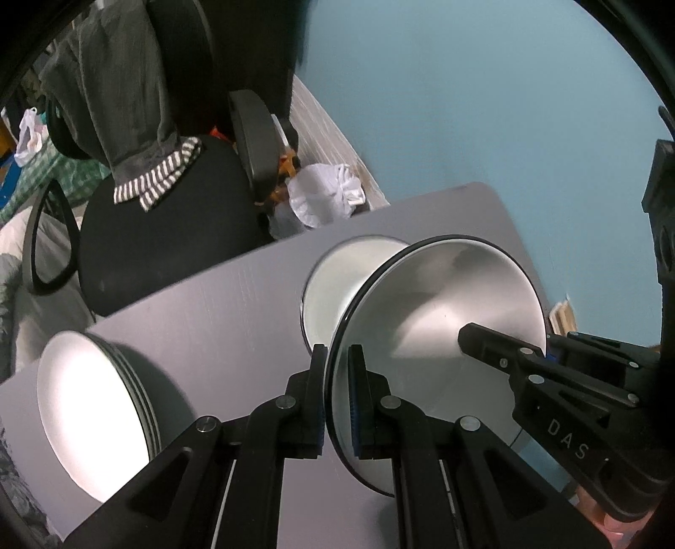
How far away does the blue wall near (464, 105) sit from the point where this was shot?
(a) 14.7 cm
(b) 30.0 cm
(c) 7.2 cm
b
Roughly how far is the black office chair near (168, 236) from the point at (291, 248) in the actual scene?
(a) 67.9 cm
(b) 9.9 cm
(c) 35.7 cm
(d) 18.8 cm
c
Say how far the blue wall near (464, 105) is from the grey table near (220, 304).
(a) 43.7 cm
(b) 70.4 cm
a
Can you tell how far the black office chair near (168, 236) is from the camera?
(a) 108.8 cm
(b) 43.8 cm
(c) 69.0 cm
b
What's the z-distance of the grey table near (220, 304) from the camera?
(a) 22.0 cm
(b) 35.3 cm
a
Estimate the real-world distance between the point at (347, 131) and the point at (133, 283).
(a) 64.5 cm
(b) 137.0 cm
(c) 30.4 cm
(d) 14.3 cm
a
